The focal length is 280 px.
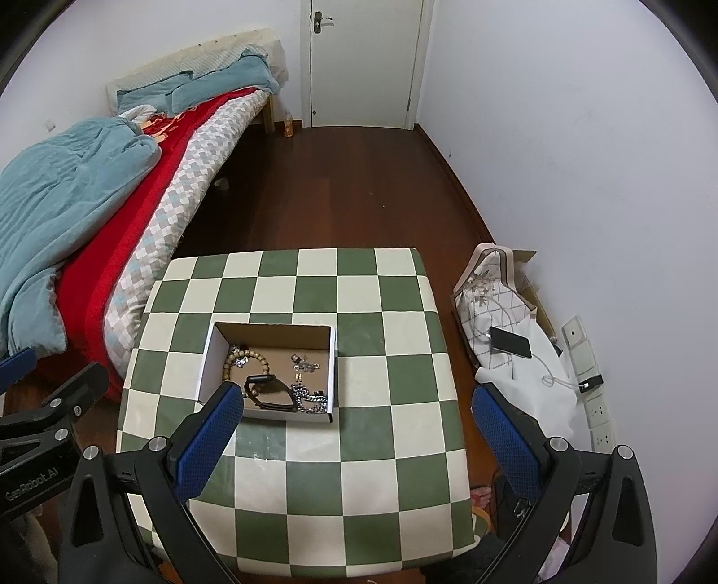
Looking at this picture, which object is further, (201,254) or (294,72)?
(294,72)

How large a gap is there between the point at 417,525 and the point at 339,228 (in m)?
1.10

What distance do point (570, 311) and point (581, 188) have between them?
0.37m

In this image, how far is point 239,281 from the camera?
1.526 feet

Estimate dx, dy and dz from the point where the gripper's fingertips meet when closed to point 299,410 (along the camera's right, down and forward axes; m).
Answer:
(-0.080, 0.106, 0.221)

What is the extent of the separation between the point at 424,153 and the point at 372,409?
6.013 feet

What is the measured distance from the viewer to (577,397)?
590 millimetres

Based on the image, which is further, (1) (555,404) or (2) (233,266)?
(1) (555,404)

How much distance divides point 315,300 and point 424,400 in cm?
23.2

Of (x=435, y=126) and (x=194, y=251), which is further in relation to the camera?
(x=435, y=126)

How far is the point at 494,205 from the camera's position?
1049 millimetres

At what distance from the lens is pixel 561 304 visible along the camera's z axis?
2.291 ft

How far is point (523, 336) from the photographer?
0.71m

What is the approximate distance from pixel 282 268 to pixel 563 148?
892 mm

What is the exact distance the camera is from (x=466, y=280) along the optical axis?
2.509 ft

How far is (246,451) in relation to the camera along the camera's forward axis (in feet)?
1.03

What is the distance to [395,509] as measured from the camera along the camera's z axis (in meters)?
0.28

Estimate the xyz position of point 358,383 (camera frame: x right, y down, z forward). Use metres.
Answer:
(0.001, 0.110, 0.380)

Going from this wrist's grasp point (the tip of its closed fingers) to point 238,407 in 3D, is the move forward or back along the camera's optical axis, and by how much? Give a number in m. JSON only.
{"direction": "back", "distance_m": 0.028}

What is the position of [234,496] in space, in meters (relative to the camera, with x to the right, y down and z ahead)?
(-0.162, 0.252, 0.276)

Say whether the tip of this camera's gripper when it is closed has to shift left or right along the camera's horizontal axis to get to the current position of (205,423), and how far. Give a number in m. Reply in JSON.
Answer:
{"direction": "left", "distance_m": 0.052}

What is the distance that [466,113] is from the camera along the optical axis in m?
1.11

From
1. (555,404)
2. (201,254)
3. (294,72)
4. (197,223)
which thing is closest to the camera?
(555,404)

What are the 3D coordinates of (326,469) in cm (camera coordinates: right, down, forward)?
(-4.0, 21.2, 31.2)

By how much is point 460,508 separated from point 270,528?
25.4 centimetres

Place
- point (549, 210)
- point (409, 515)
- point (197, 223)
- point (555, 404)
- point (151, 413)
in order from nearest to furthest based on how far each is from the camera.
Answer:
point (409, 515), point (151, 413), point (555, 404), point (549, 210), point (197, 223)

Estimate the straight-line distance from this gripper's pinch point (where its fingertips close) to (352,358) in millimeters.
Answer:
276
